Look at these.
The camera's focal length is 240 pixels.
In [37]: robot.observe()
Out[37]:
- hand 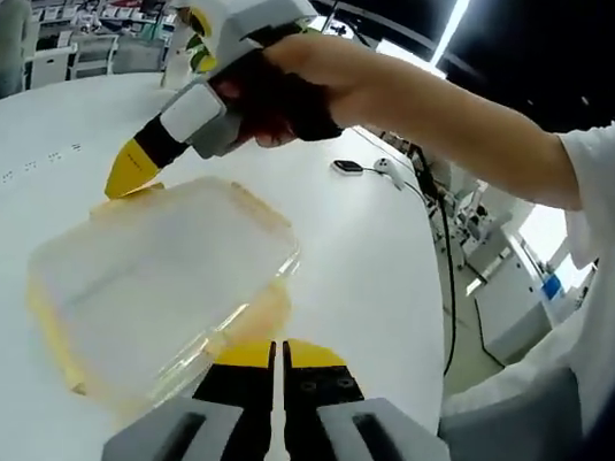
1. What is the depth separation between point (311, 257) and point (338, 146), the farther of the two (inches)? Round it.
The gap is 20 inches.
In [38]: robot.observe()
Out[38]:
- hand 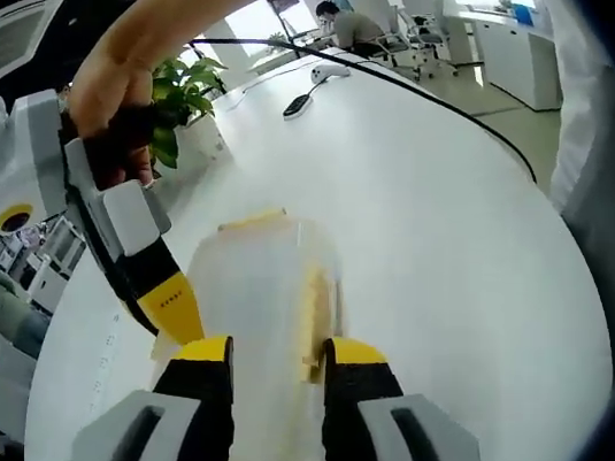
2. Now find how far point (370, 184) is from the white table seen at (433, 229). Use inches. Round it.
roughly 4 inches
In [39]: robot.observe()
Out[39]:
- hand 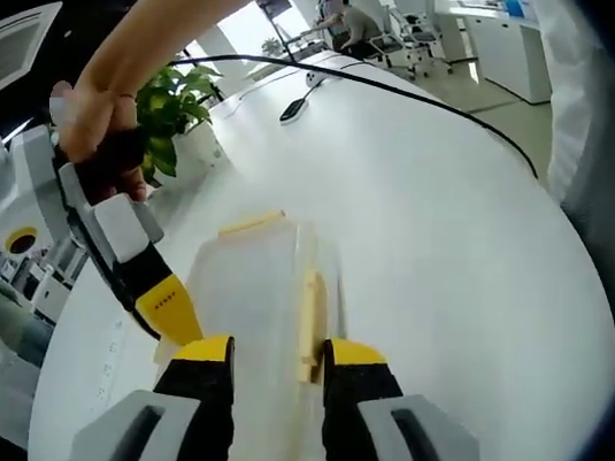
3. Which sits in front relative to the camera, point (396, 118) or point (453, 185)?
The nearer one is point (453, 185).
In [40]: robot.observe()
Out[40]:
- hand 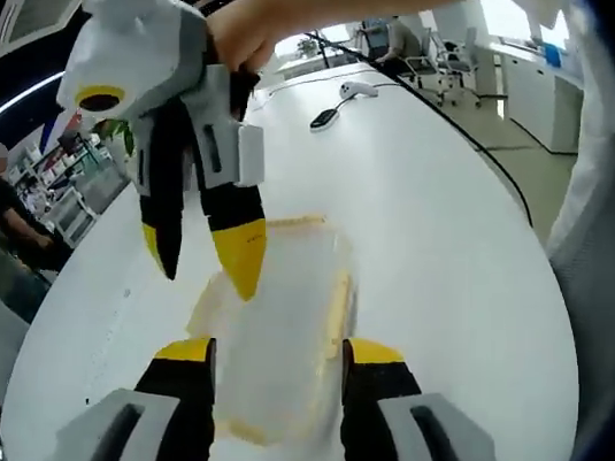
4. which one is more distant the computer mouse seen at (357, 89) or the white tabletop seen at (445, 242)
I'd go with the computer mouse.
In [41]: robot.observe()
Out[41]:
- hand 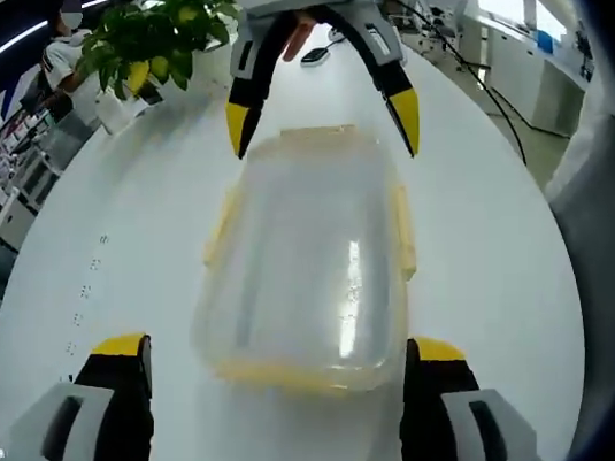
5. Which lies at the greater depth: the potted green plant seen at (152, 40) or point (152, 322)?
The potted green plant seen at (152, 40) is farther.
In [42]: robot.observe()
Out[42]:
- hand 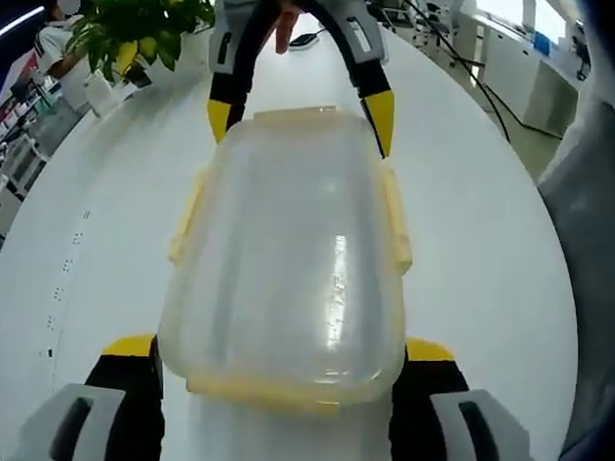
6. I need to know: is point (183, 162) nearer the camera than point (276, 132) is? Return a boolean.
false
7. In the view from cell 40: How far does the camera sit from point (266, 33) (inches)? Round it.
Maybe 5 inches.
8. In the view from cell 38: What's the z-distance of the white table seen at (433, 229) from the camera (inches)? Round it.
Roughly 8 inches.
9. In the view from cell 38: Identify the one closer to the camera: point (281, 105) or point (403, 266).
The closer one is point (403, 266).
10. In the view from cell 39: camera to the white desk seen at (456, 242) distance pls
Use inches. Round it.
Approximately 7 inches.
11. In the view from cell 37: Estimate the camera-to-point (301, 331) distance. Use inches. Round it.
Somewhere near 8 inches.
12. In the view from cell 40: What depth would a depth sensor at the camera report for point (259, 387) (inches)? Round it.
7 inches.
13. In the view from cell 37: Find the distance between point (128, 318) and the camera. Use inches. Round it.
5 inches.
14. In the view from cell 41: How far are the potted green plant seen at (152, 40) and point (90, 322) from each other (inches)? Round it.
Looks like 18 inches.
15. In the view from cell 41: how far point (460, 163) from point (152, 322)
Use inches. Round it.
~15 inches
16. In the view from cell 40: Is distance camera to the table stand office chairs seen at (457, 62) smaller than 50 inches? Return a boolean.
false
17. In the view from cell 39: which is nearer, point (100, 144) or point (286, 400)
Going with point (100, 144).
